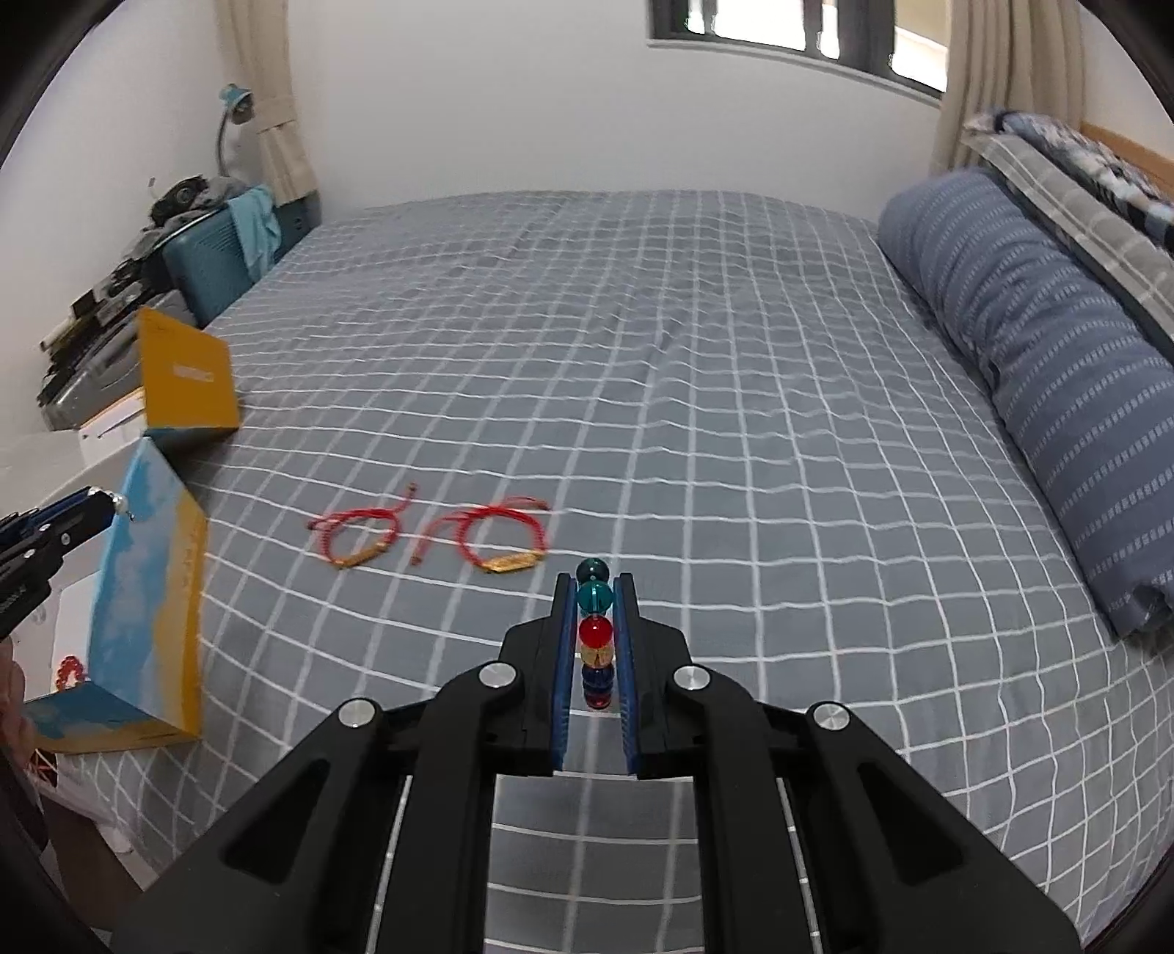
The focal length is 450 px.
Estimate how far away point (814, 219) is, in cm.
78.7
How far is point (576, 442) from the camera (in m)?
0.401
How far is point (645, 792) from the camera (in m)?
0.200
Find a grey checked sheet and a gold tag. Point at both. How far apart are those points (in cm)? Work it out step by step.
Grey checked sheet: pixel (735, 409), depth ≈ 43.9 cm
Gold tag: pixel (515, 561), depth ≈ 30.4 cm
Difference in the image plane ≈ 23.3 cm
Depth difference = 43.9 - 30.4 = 13.5 cm
Straight-line distance = √(difference in the image plane² + depth difference²) = √(23.3² + 13.5²) = 26.9 cm
